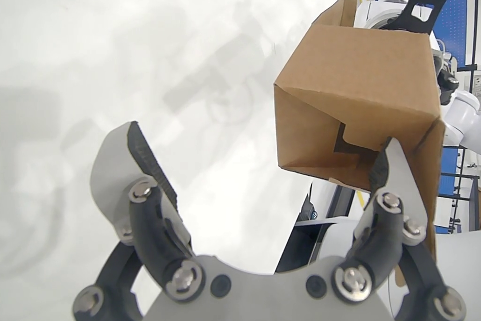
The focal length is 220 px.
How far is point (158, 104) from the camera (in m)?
0.214
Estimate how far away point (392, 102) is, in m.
0.107
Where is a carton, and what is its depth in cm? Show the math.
Position in the image: (360, 92)
Opposite edges: (285, 64), (441, 148)
Apparent size = sqrt((441 - 285)^2 + (148 - 64)^2) = 177 px
Real size: about 9.0 cm
Depth = focal length * real size / apparent size = 220 * 9.0 / 177 = 11.2 cm
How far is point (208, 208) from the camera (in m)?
0.269
